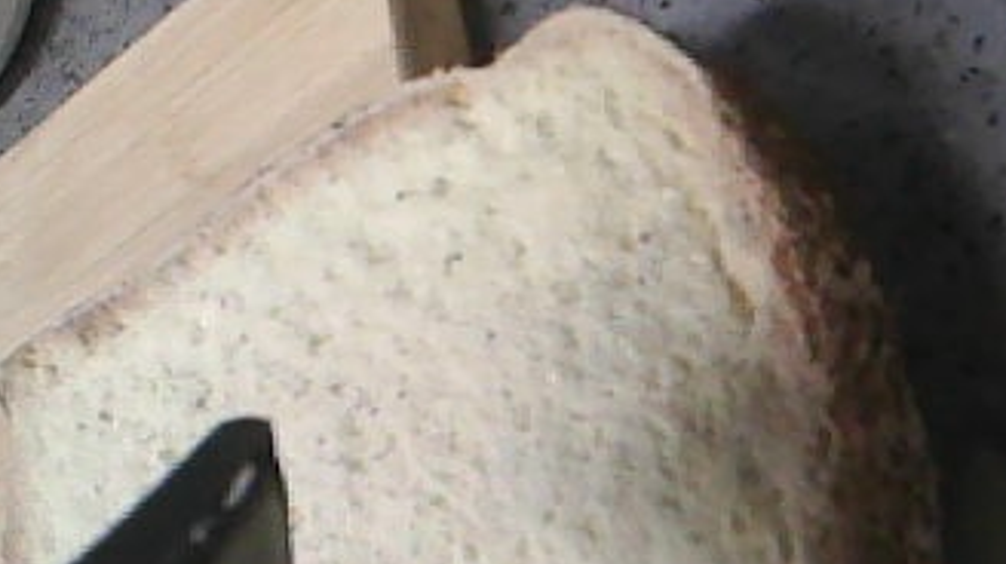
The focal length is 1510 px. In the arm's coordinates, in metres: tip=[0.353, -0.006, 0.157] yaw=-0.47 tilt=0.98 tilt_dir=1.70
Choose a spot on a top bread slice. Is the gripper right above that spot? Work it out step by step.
Top bread slice: at (556, 335)
Spot straight below the gripper: (844, 544)
Gap right in the picture ~ -0.034 m
Gap up in the picture ~ 0.024 m
Picture right, in the arm's axes = (cos(yaw), sin(yaw)) = (cos(-0.47), sin(-0.47)) = (0.892, -0.453)
Picture up, in the arm's axes = (-sin(yaw), cos(yaw)) = (0.453, 0.892)
Move = gap right * picture right + gap up * picture up = -0.034 * (0.892, -0.453) + 0.024 * (0.453, 0.892) = (-0.019, 0.037) m
Goal = tip + move = (0.353, -0.006) + (-0.019, 0.037) = (0.334, 0.031) m
Length of the move = sqrt((-0.019)**2 + 0.037**2) = 0.042 m
Lined up (within 0.02 m)? 0.042 >= 0.02, so no
